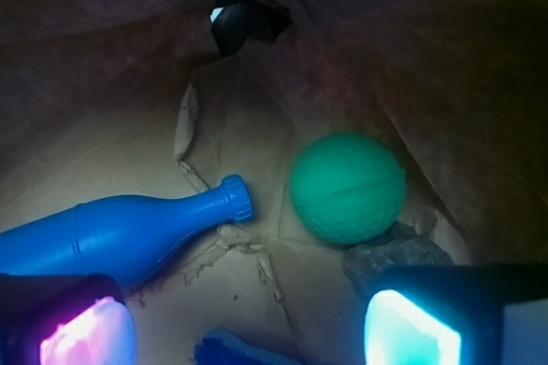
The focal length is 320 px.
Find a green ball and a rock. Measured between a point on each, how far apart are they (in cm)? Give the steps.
Green ball: at (346, 187), depth ≈ 10.5 cm
Rock: at (393, 255), depth ≈ 10.4 cm
Gap across the image ≈ 2.7 cm
Depth gap = 10.5 - 10.4 = 0.1 cm
Total distance = √(gap across the image² + depth gap²) = √(2.7² + 0.1²) = 2.7 cm
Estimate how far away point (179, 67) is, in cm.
13.8
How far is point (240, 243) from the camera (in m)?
0.127
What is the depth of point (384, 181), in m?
0.105
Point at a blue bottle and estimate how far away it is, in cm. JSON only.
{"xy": [108, 236], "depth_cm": 10.5}
